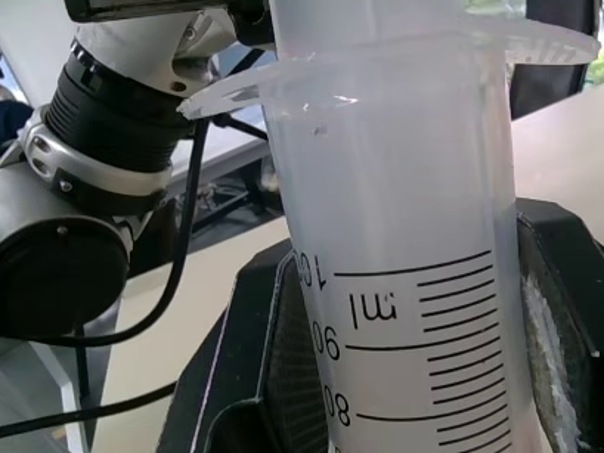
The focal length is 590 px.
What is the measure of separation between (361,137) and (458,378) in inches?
1.35

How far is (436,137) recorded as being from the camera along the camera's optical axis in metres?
0.071

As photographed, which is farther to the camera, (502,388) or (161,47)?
(161,47)

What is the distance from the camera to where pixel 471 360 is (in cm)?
7.6

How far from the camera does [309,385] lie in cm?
7.9

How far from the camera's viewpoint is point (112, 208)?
0.265 metres

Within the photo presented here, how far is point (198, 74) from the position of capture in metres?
0.247

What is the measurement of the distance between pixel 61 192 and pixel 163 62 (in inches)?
2.92

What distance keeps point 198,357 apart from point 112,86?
0.195 metres

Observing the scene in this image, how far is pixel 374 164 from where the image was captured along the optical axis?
72mm

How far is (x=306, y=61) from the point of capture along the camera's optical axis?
0.073 meters

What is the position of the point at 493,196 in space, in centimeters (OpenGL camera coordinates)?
(2.5, 0.4, -7.5)

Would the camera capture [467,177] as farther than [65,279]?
No

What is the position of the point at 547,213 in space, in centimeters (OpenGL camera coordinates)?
(3.4, 0.2, -7.8)

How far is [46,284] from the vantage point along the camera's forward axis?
269mm

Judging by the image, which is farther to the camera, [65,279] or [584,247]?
[65,279]
